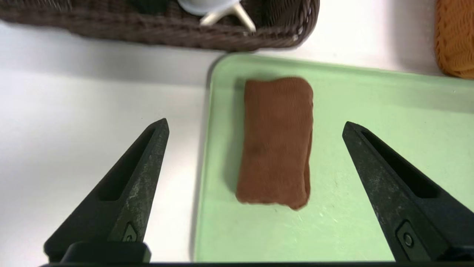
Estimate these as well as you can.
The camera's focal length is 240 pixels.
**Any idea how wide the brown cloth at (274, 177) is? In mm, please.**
Best guess: 67 millimetres.

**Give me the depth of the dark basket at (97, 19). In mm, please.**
Estimated at 191 millimetres.

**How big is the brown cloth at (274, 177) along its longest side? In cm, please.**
Somewhere around 12.3 centimetres.

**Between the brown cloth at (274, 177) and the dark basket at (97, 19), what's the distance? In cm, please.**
Around 19.8 centimetres, point to point.

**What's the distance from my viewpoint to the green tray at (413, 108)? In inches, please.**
I'd estimate 11.9 inches.

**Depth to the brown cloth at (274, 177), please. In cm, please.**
Estimated at 21.4 centimetres.

